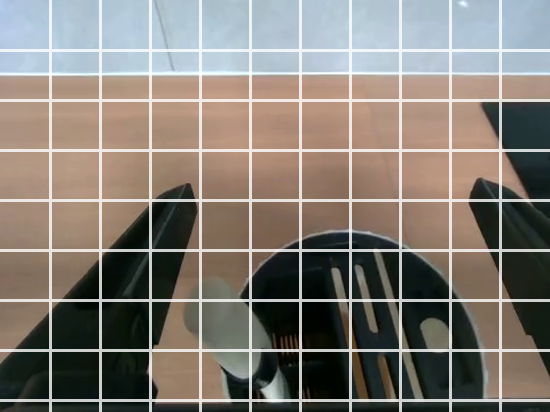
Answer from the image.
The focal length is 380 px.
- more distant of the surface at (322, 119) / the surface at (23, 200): surface at (322, 119)
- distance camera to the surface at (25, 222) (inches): 17.8
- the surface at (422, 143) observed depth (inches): 22.2
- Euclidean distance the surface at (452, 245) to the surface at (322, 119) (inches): 10.5
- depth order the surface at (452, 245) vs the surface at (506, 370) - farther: surface at (452, 245)
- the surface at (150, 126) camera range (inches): 21.5
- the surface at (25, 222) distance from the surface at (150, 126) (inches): 7.8
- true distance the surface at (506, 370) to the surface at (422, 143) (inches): 13.2
